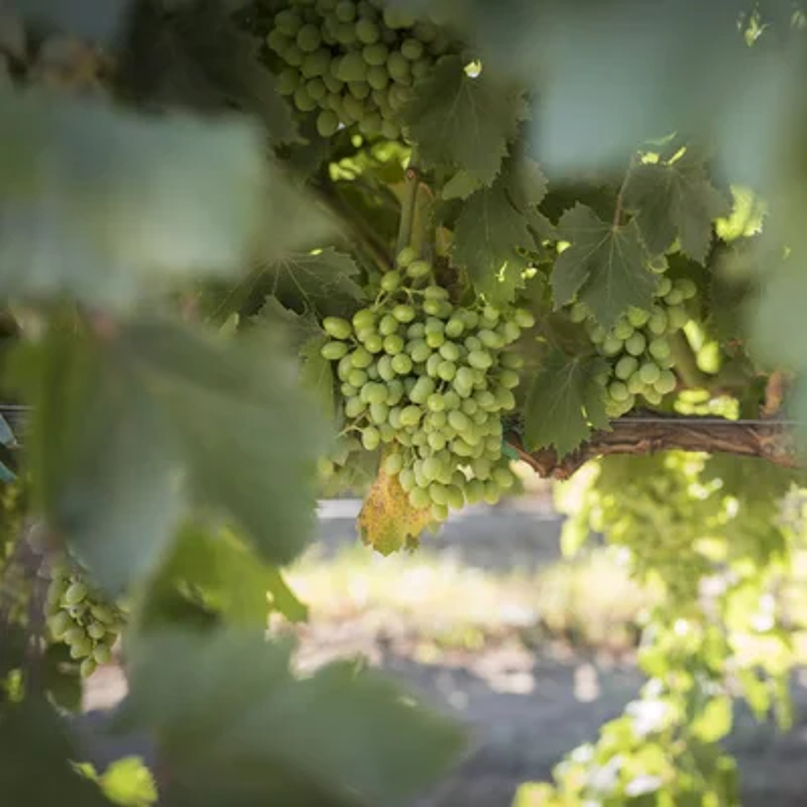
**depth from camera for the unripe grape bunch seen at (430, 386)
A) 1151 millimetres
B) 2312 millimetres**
A

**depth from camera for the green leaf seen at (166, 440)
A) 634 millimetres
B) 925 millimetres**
A

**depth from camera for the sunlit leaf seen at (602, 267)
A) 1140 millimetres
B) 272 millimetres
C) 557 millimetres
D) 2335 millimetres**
A

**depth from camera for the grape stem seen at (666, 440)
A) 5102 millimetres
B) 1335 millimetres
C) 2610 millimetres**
B

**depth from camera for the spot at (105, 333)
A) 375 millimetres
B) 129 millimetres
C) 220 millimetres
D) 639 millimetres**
D

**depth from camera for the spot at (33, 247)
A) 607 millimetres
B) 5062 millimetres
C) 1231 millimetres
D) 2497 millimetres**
A

